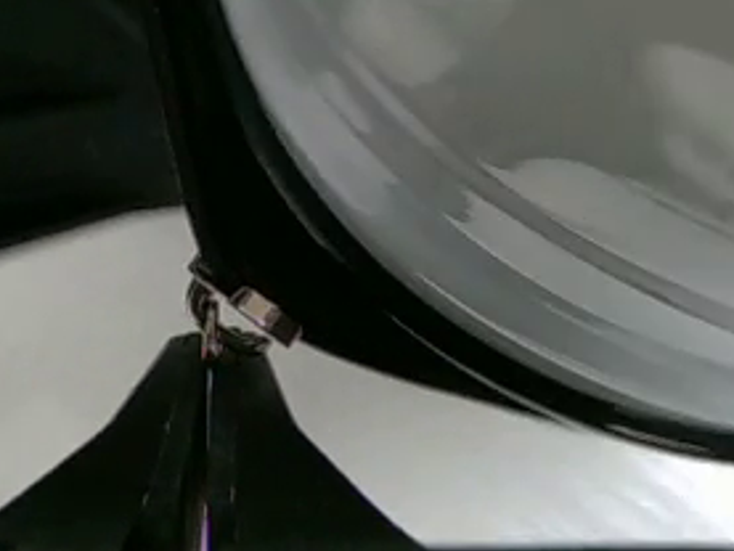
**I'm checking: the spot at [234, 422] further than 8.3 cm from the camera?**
yes

